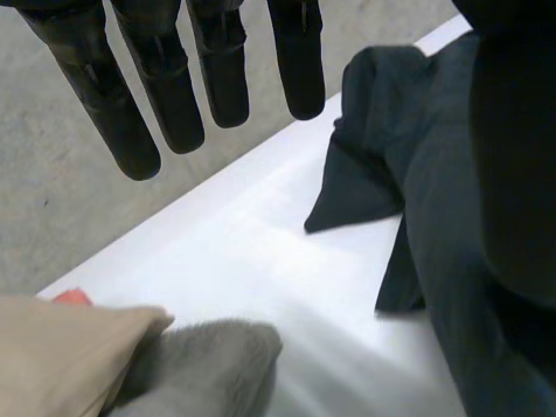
What's the depth to the surface at column 254, row 37? No need to be exact. -> 76 cm.
Which lies at a shorter distance from the camera: the surface at column 352, row 11 or the surface at column 231, row 322? -> The surface at column 231, row 322.
the surface at column 257, row 175 vs the surface at column 460, row 33, which is further away -> The surface at column 460, row 33.
What's the length of the vector from the surface at column 160, row 201 to the surface at column 5, row 194? No need to be exact. -> 21 cm.
